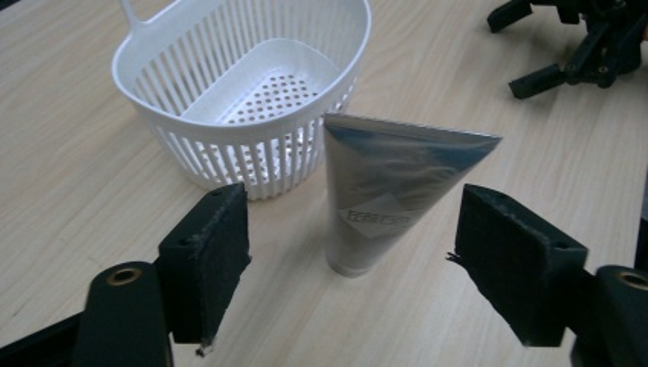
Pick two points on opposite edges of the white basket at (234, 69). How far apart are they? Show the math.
Real size ≈ 11.8 cm
Edge pixels: (129, 99), (347, 99)
Apparent size = 347 − 129 = 218 px
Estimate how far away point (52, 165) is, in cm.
25.3
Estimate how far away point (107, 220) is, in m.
0.236
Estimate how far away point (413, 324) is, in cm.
21.8
